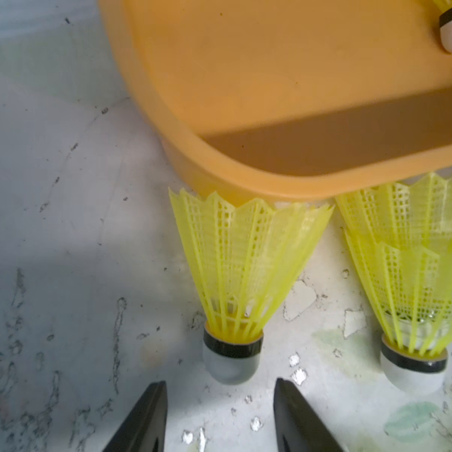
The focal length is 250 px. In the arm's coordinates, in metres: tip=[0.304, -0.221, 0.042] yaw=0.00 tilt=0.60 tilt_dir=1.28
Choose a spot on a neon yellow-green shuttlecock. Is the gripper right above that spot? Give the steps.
Neon yellow-green shuttlecock: pixel (437, 214)
Going straight down, the gripper lands at: (213, 368)
Gap right in the image ≈ 0.087 m
Gap up in the image ≈ 0.061 m
Image right, in the arm's axes = (cos(yaw), sin(yaw)) = (cos(0.00), sin(0.00)) = (1.000, 0.000)
Image up, in the arm's axes = (-sin(yaw), cos(yaw)) = (0.000, 1.000)
Move = gap right × image right + gap up × image up = 0.087 × (1.000, 0.000) + 0.061 × (0.000, 1.000) = (0.087, 0.061) m
Goal = tip + move = (0.304, -0.221) + (0.087, 0.061) = (0.391, -0.160) m
Distance to move = √(0.087² + 0.061²) = 0.106 m
Lined up (within 0.02 m)? 0.106 ≥ 0.02, so no
